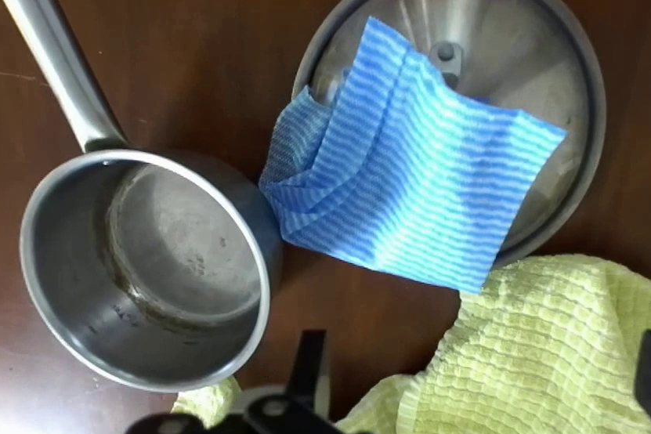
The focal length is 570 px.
- Which direction must the yellow-green towel located at (517, 406) be moved, horizontally, to be centred in the photograph?
[a] left
[b] right
- a
- Is the blue towel located at (402, 167) too wide for the fingers, given they open to 30cm?
[a] No
[b] Yes
- a
- So in this shot, is the round lid right or left of the blue towel located at (402, 167)?
[a] right
[b] left
- a
- Which way in the image, up or down, should the robot move the round lid to put it at the blue towel located at (402, 167)?
[a] down
[b] up
- a
- Using the round lid as the anchor, which vertical direction in the image is the yellow-green towel located at (517, 406)? Pick up or down.
[a] down
[b] up
- a
